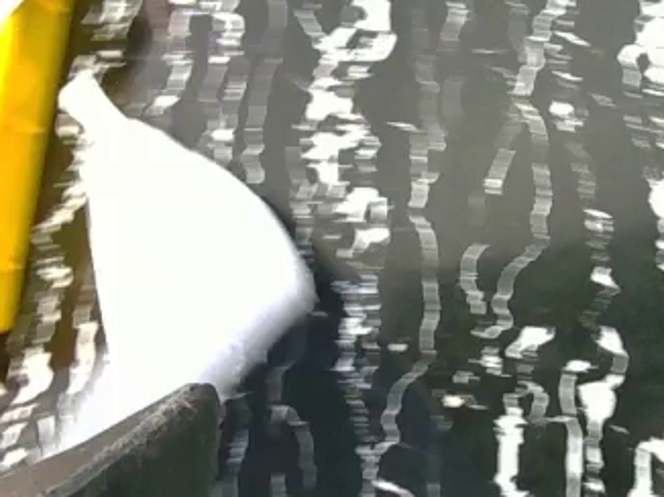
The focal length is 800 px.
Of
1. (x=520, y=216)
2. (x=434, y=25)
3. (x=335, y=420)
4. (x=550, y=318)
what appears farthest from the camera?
(x=434, y=25)

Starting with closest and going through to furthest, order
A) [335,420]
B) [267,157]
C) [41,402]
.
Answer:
[335,420], [267,157], [41,402]

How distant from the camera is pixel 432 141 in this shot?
19.12 inches

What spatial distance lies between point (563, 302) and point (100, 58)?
492mm

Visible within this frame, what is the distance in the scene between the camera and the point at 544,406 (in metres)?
0.39

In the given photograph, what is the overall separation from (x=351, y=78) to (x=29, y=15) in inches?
13.50

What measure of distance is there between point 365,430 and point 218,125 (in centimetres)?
27.0

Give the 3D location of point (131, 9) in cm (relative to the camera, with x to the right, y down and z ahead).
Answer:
(-16.7, -20.3, 72.5)

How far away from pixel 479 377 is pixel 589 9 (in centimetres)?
22.0

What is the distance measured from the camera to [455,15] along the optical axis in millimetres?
508

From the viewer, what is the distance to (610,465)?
1.175 ft

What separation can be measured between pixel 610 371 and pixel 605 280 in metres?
0.05

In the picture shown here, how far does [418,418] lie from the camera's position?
1.407 feet

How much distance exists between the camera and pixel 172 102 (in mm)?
648

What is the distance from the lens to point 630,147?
406mm

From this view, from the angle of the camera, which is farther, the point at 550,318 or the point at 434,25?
the point at 434,25

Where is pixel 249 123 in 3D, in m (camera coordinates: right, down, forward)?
(-0.056, -0.088, 0.589)

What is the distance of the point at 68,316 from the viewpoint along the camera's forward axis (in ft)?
2.09

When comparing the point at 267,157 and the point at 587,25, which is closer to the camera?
the point at 587,25

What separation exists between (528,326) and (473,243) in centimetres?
6.2

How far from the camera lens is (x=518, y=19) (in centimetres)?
47.8

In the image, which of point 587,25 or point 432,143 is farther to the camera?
point 432,143

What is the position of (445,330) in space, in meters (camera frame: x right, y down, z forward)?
(0.063, 0.046, 0.437)
